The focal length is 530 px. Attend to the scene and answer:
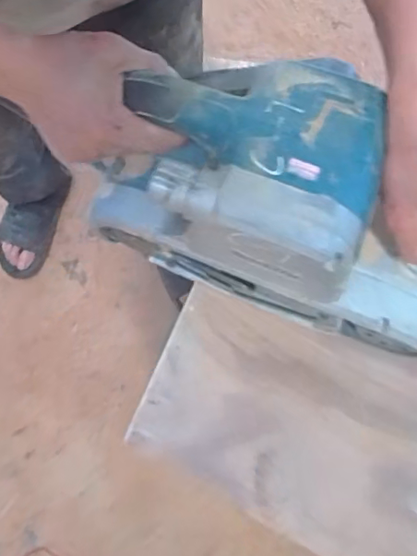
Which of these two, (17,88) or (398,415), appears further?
(398,415)

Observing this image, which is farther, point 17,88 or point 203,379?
point 203,379

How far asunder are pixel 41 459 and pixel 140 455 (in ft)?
0.616

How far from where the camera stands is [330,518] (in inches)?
17.33

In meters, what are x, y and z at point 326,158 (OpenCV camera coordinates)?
(0.075, -0.078, 0.332)

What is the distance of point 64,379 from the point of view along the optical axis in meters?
1.047

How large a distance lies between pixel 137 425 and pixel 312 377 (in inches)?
5.78

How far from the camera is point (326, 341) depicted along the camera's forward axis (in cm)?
47.5

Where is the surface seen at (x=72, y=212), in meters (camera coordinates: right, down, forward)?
(-0.300, -0.148, 1.145)

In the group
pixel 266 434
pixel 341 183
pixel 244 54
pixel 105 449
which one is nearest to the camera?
pixel 341 183

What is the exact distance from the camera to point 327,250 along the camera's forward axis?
32.5cm

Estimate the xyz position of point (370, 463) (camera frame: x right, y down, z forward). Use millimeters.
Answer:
(122, 134, 450)

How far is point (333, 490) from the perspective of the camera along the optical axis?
0.445 metres

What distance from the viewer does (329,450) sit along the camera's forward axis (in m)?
0.453

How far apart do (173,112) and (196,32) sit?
0.953ft

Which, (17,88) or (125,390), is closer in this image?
(17,88)

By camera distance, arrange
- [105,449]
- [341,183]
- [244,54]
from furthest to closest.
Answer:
[244,54]
[105,449]
[341,183]

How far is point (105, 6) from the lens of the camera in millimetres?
455

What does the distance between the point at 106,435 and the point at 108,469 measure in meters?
0.052

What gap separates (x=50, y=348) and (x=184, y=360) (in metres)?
0.667

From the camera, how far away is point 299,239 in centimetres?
32.1

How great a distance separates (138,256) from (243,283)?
0.710m

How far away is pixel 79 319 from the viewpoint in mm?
1083
